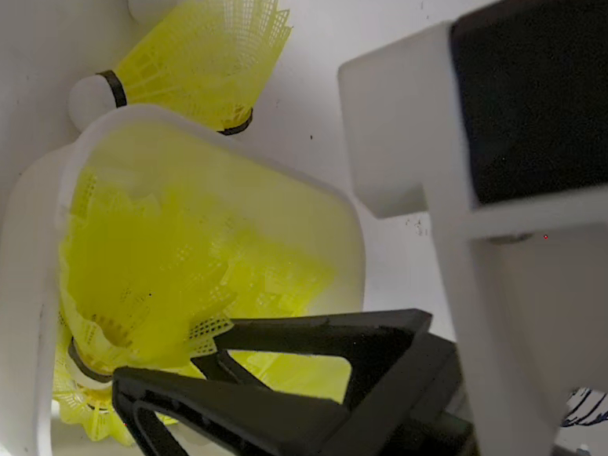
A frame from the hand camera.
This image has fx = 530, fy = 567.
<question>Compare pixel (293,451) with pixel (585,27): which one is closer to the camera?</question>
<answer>pixel (585,27)</answer>
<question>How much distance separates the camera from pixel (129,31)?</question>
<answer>about 28.0 cm</answer>
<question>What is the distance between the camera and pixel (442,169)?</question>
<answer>about 10.9 cm</answer>
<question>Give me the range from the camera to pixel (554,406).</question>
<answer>about 11.7 cm</answer>
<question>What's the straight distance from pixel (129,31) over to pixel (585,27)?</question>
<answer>about 23.4 cm</answer>
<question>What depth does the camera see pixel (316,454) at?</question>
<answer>about 12.0 cm</answer>
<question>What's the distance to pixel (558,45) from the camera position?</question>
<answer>about 10.1 cm</answer>
